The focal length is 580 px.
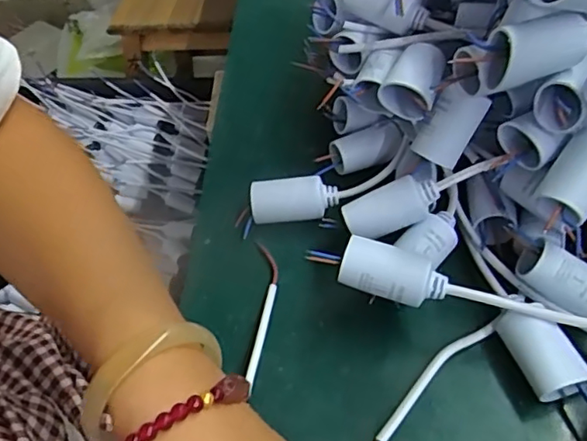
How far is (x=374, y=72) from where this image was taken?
0.349 metres

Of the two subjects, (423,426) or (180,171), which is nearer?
(423,426)

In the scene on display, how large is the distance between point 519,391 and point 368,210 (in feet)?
0.392

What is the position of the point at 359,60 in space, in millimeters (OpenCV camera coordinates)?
(42, -103, 377)

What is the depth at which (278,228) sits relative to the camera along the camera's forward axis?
359mm

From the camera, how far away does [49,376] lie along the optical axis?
371 millimetres

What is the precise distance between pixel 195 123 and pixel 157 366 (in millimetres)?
750

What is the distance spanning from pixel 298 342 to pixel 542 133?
0.165 metres

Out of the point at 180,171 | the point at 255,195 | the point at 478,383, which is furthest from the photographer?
the point at 180,171

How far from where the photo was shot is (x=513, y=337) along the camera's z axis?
29.4cm

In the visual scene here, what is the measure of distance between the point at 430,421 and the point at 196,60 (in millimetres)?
1247

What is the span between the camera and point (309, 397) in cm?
29.6

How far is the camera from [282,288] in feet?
1.098

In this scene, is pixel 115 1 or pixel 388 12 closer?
pixel 388 12

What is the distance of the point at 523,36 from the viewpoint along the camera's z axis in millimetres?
273

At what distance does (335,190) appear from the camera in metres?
0.356

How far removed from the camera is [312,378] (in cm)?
30.2

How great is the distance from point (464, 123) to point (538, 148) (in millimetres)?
40

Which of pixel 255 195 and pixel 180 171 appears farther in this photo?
pixel 180 171

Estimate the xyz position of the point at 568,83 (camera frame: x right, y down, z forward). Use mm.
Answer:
(129, -64, 281)

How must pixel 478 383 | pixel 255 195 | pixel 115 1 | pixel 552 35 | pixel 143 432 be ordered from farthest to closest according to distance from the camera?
pixel 115 1
pixel 255 195
pixel 478 383
pixel 552 35
pixel 143 432

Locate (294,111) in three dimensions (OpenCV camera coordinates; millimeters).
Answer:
(0, -84, 445)

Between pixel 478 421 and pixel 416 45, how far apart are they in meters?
0.210
